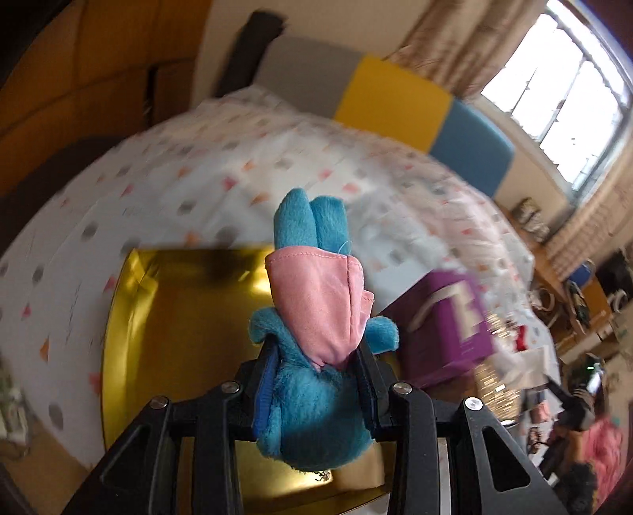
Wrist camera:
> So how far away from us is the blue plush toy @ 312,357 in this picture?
10.3 centimetres
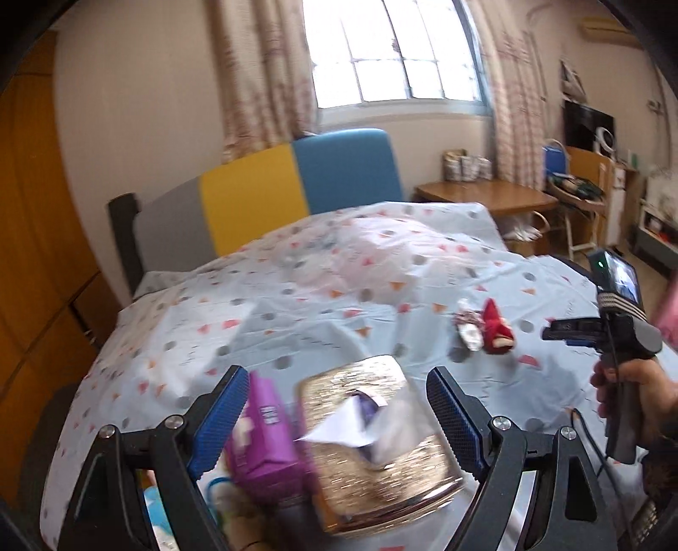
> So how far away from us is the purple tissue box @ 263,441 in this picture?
17.1 centimetres
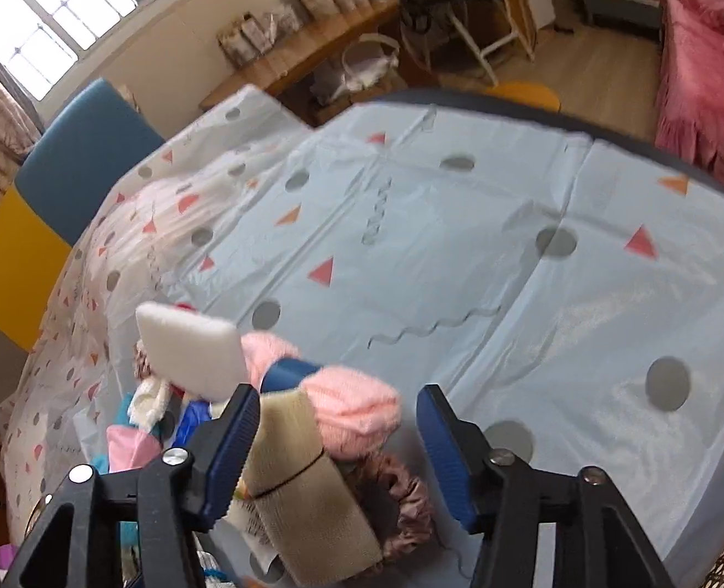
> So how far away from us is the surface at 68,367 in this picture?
49.1 centimetres
